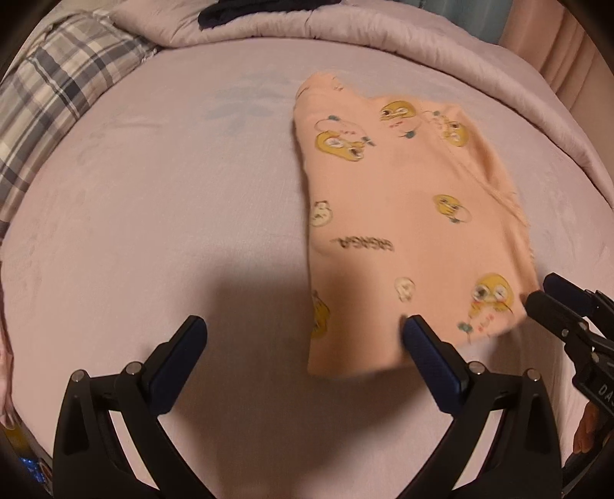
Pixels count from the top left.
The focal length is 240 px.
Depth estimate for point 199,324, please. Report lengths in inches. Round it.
4
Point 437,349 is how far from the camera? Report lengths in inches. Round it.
3
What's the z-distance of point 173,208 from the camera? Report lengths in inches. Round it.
6
